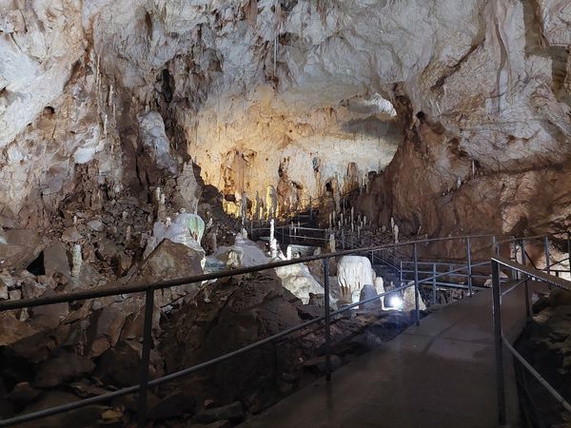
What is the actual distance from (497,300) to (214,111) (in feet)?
57.1

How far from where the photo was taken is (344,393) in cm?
273

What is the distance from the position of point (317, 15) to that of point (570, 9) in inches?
263

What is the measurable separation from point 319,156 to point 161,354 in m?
19.7

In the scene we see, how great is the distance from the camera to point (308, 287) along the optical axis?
10.7m

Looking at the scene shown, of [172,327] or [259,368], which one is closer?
[259,368]

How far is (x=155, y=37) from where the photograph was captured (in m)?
12.4

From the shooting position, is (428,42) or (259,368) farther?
(428,42)

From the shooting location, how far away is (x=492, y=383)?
2871 millimetres

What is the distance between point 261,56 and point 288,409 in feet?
45.7

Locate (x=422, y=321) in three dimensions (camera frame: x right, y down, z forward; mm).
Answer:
(1709, 1340, 4758)

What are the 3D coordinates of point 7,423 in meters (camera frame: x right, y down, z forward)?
(-1.04, 0.78, 1.42)

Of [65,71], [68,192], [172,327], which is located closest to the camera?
[172,327]

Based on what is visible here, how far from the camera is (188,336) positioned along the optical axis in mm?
5684

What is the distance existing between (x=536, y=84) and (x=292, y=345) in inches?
394

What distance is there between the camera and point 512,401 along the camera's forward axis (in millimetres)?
2498

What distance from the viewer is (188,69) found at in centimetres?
1541

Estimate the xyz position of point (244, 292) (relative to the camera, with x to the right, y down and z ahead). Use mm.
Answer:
(-641, 1216, 5887)

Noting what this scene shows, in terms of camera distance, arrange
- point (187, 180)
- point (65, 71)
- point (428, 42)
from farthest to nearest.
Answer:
1. point (187, 180)
2. point (428, 42)
3. point (65, 71)

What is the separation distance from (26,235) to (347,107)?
46.7 feet

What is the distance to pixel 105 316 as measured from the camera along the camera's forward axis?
5.95m

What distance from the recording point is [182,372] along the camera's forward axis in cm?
196

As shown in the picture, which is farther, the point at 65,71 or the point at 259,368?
the point at 65,71
